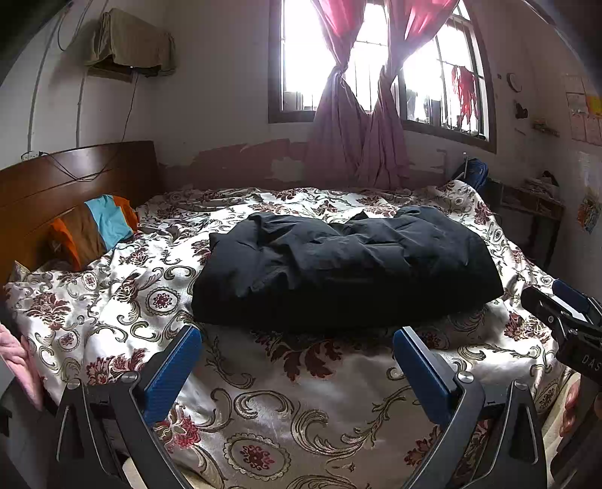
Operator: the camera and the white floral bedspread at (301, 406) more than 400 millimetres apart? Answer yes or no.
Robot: no
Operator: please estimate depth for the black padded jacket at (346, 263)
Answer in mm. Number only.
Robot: 311
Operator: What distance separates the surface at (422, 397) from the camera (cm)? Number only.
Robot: 6.9
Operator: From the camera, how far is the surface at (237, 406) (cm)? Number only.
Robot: 22.8
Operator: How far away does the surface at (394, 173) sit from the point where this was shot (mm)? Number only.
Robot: 1315
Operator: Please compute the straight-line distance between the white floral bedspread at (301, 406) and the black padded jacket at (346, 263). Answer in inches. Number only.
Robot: 7.6
